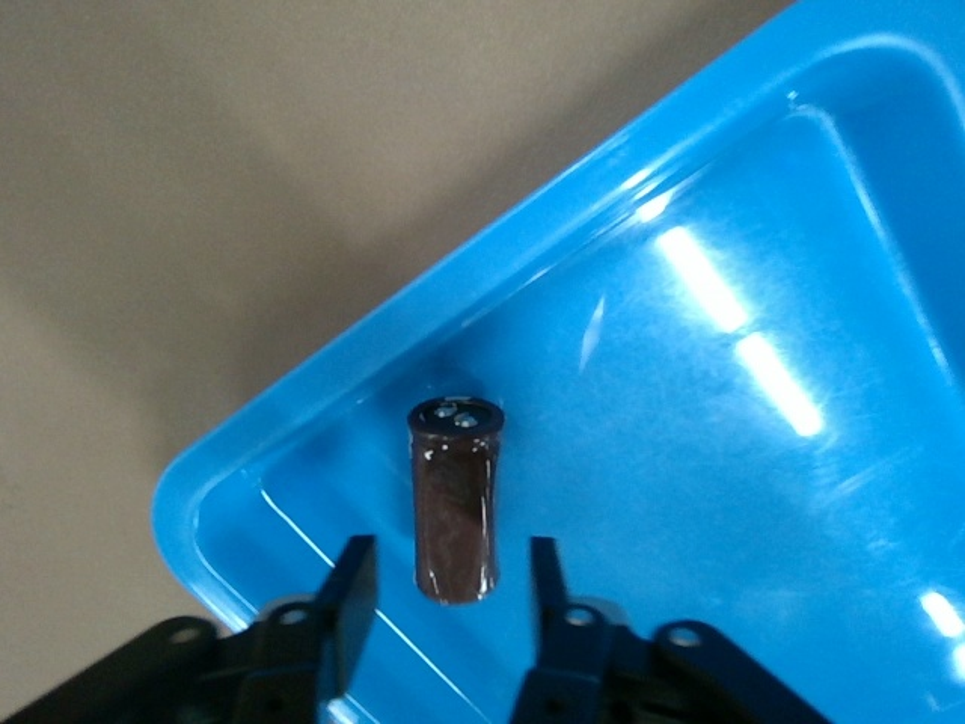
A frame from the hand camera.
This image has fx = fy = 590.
Relative to the gripper's current aim, how far over and up or down is the dark cylindrical capacitor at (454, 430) (meters)? Roughly is fine. Just the number. Positive means left and down. Answer: (0.00, -0.05)
how far away is the dark cylindrical capacitor from the camera in this shot
Use meters. Roughly is fine. Just the number. Answer: 0.16
